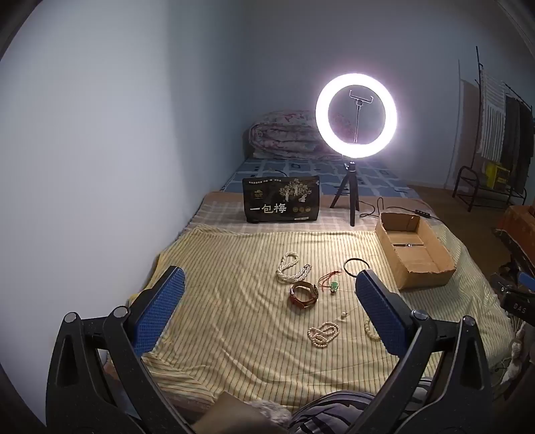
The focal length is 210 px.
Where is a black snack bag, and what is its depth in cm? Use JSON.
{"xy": [281, 199], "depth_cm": 63.5}
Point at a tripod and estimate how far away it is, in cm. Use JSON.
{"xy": [353, 192], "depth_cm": 63.0}
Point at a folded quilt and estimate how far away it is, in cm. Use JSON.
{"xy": [284, 135], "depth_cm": 130.1}
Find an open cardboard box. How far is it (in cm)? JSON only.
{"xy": [413, 253], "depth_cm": 47.5}
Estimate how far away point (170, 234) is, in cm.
56.5
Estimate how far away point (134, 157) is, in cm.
38.8
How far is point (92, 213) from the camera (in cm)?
27.6
